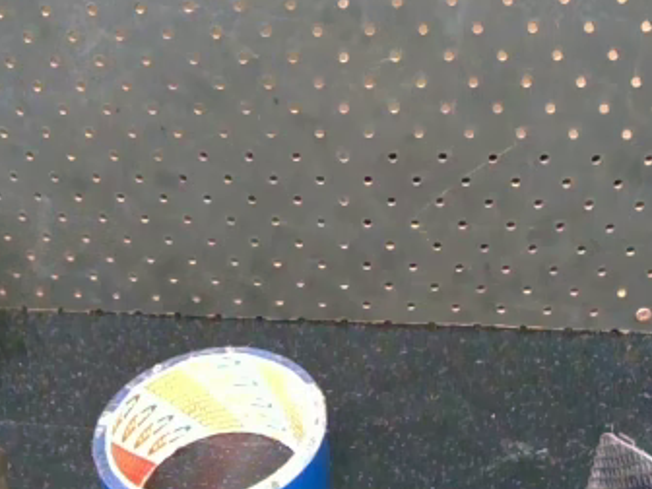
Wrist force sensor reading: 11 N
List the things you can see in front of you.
A roll of tape, a grey panel full of small holes, a dark speckled surface, and a grey textured piece at the lower right edge.

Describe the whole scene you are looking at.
A roll of blue tape with a printed inner core sits on a dark, speckled surface, partly cut off by the bottom of the view. Behind it is a grey panel covered in rows of small holes. A grey, textured piece pokes in at the lower right corner.

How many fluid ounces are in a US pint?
16 US fluid ounces

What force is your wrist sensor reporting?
11 N

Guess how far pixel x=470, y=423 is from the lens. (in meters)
~0.312 meters

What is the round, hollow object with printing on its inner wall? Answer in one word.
Tape

